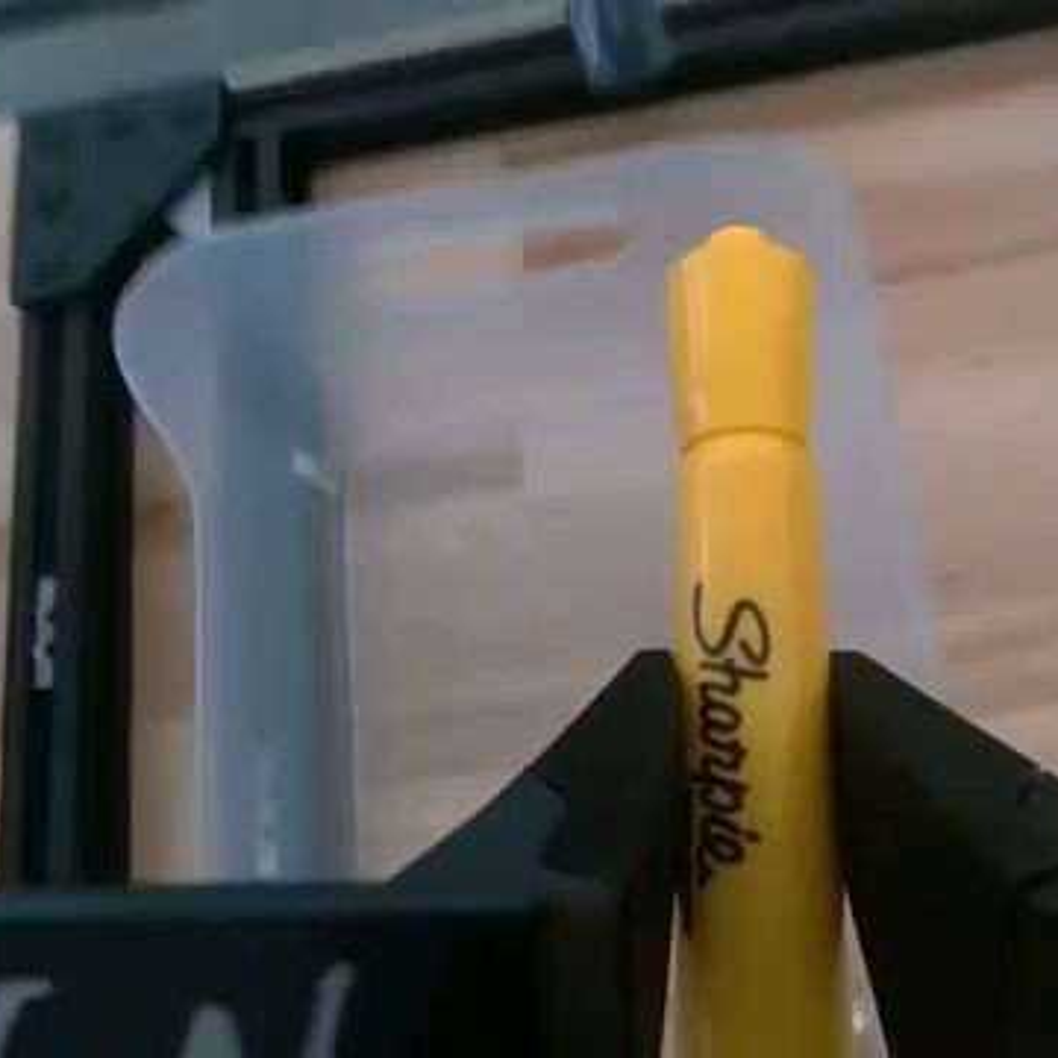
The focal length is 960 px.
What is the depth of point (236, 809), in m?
0.22
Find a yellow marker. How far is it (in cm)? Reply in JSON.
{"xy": [745, 589], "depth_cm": 9.5}
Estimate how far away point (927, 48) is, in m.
0.26
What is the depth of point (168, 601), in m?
0.25
